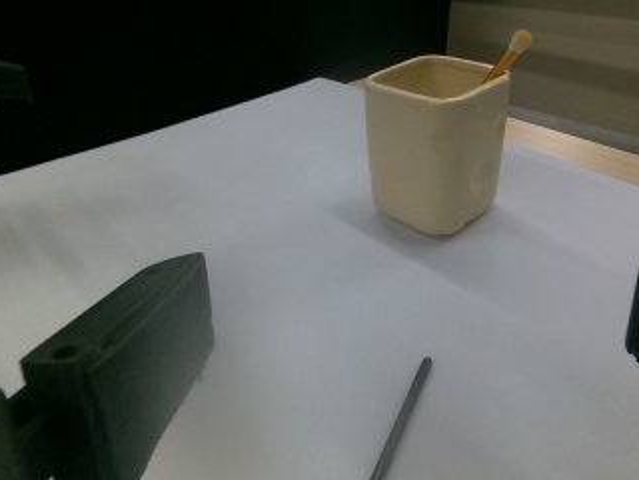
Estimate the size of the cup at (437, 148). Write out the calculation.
Physical size: about 13.8 cm
Endpoints: (437, 57), (437, 235)
Apparent size = 235 - 57 = 178 px
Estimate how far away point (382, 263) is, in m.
0.31
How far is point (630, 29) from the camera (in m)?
1.24
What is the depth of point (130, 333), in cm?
6.3
